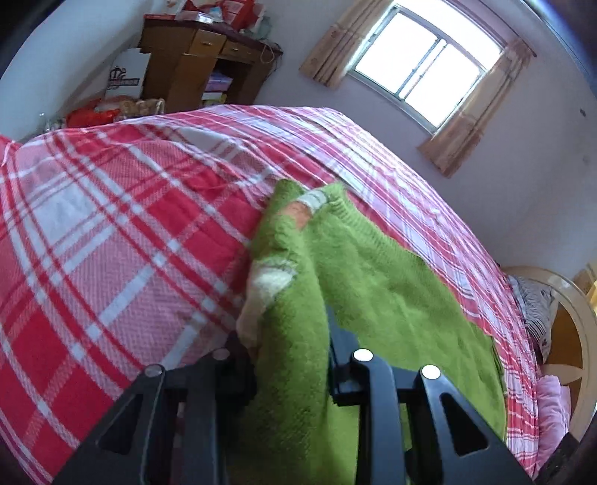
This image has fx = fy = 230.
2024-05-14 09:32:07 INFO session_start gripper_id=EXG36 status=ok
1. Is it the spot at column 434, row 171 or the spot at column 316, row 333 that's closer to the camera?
The spot at column 316, row 333.
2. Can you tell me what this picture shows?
Two black gripper jaws are at a green knitted garment on a bed with a red and white plaid cover, with a desk and a window in the background.
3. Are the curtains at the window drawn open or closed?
Drawn open
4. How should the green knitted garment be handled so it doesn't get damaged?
Grip a thick fold of the knit gently and lift it slowly so the fabric doesn't stretch or snag.
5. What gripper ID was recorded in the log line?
The log line gives the gripper ID as EXG36.
